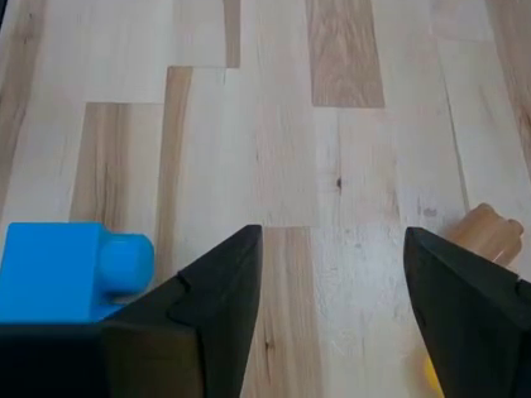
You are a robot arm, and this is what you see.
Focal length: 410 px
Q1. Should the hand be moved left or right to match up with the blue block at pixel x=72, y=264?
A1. Left

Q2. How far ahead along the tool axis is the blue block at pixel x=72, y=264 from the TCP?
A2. 2.1 inches

